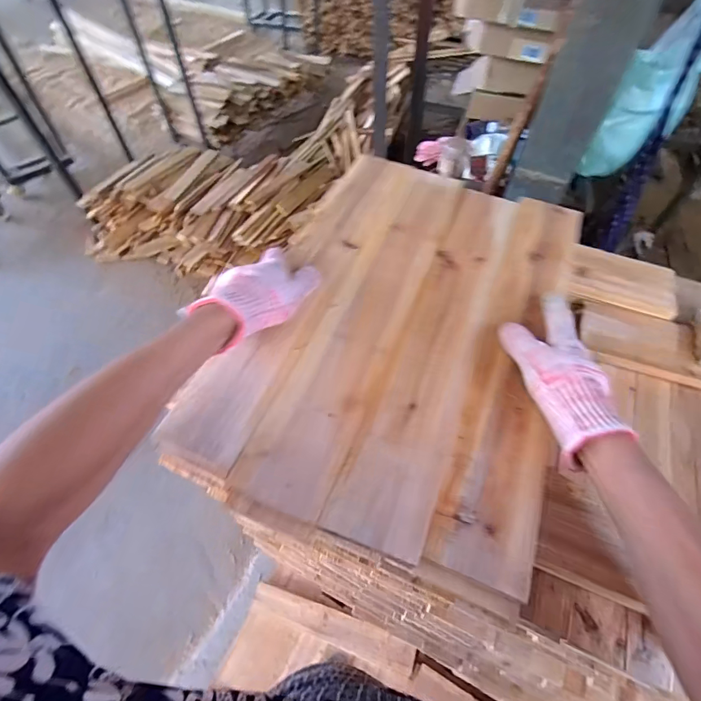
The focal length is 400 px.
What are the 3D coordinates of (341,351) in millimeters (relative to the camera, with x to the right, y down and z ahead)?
(-10, 1, 408)

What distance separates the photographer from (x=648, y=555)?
0.286 metres

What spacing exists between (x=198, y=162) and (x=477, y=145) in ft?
4.914

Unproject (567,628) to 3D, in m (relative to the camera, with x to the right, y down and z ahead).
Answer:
(0.183, 0.234, 0.335)

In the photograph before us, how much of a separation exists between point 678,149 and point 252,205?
70.86 inches

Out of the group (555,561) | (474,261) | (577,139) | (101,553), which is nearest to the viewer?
(555,561)

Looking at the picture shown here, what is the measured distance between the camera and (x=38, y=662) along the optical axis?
7.62 inches

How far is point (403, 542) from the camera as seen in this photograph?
1.015 feet

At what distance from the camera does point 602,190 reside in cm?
105.2

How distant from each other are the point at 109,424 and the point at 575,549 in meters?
0.389

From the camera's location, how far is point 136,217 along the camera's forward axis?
2020 mm

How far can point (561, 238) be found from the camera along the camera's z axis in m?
0.506

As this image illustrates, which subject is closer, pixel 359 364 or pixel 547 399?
pixel 547 399

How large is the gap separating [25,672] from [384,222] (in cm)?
50.0

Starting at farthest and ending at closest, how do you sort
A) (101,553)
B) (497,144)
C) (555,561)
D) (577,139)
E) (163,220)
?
(163,220)
(101,553)
(497,144)
(577,139)
(555,561)

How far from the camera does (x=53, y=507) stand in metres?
0.250

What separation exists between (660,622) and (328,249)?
446 mm

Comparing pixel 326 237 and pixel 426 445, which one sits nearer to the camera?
pixel 426 445

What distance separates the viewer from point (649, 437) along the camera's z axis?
0.437 m

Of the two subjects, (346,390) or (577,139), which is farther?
(577,139)

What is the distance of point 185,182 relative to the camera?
1974mm

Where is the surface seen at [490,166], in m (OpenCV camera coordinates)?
(0.408, -0.536, 1.156)
